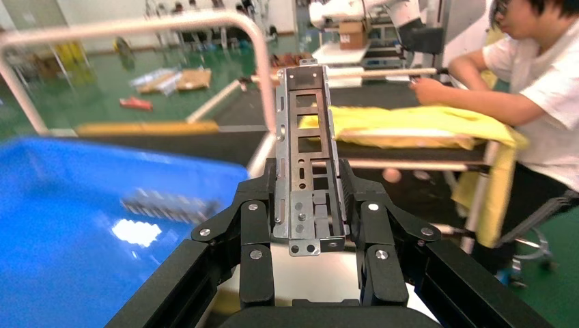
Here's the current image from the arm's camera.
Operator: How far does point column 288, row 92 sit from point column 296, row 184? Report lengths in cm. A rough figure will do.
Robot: roughly 7 cm
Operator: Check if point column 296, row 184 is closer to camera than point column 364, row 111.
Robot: yes
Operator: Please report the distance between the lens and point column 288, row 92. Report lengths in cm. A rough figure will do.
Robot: roughly 19 cm
